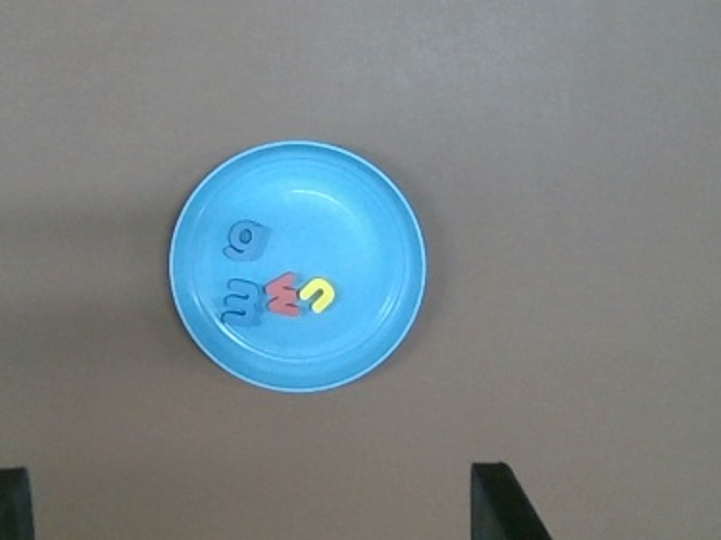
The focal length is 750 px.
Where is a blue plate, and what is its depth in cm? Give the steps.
Position in the image: (295, 250)
Endpoints: (170, 267), (425, 267)
Apparent size = 425 - 170 = 255 px
Physical size: about 19.7 cm
Depth = focal length * physical size / apparent size = 750 * 19.7 / 255 = 57.9 cm
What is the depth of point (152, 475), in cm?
61.9
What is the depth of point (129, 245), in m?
0.596
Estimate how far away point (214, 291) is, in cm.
59.1
